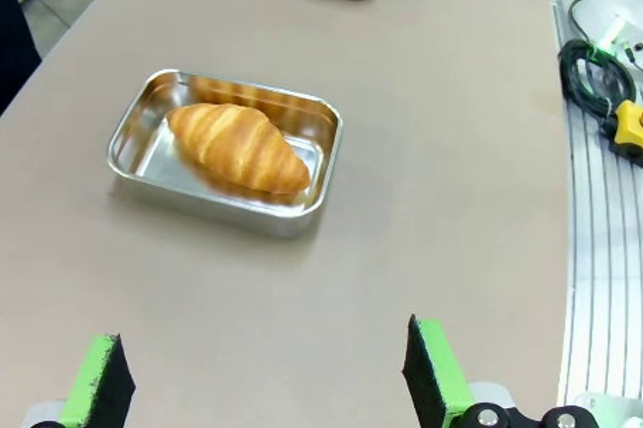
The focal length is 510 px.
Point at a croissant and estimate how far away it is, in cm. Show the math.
Location: (232, 139)
Opposite edges: (167, 117), (306, 168)
Size in the image = √((306 − 167)² + (168 − 117)²) = 148 px
Physical size ≈ 13.9 cm
Depth = focal length × physical size / size in the image = 510 × 13.9 / 148 = 47.9 cm
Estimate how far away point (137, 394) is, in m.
0.362
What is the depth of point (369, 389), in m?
0.367
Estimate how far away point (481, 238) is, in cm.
44.0
